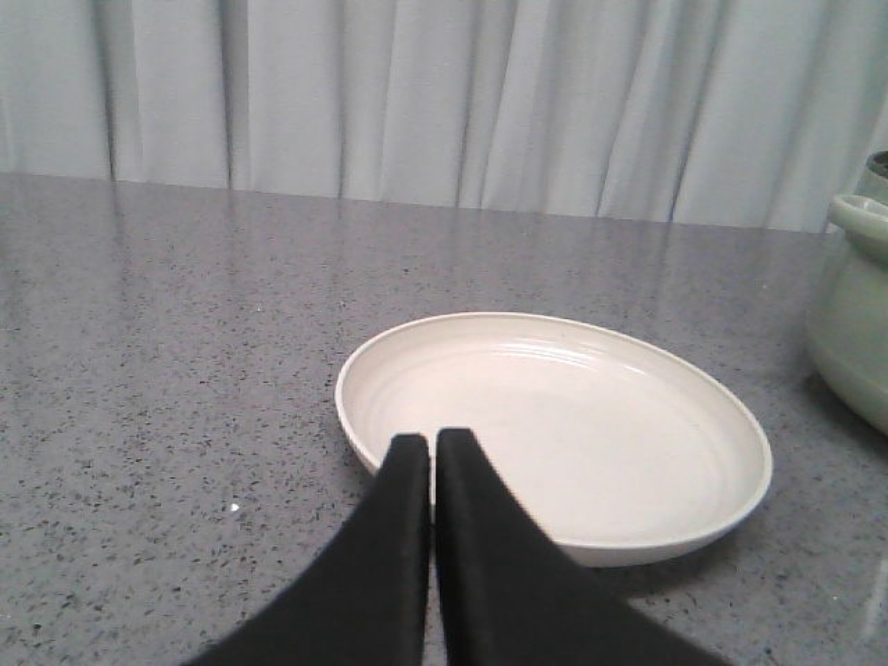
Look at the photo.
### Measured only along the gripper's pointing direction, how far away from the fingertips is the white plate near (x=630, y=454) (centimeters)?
17.2 cm

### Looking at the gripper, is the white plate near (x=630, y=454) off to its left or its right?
Right

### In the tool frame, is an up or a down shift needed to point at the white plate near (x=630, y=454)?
Down

